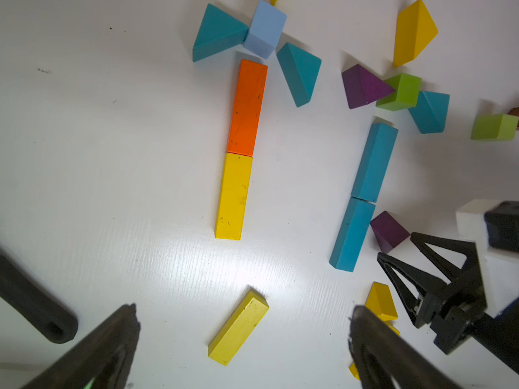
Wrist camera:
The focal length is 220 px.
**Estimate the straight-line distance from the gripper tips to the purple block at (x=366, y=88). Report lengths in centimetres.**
25.2

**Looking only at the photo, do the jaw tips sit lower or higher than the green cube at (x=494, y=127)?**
lower

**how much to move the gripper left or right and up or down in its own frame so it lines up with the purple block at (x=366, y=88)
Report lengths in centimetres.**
right 13.4 and up 7.7

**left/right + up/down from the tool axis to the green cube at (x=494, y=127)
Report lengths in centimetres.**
right 33.6 and up 3.1

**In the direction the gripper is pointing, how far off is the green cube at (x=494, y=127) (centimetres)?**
23.5

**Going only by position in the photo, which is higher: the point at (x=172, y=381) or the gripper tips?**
the gripper tips

